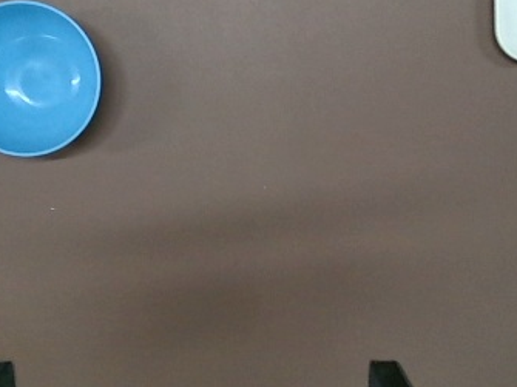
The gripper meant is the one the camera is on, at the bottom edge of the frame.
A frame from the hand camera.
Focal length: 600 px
Operator: I'm aiming for the blue bowl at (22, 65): left or right from here?
Robot: Left.
Operator: I need the approach-axis distance from the fingertips to the blue bowl.
Robot: 39.4 centimetres.
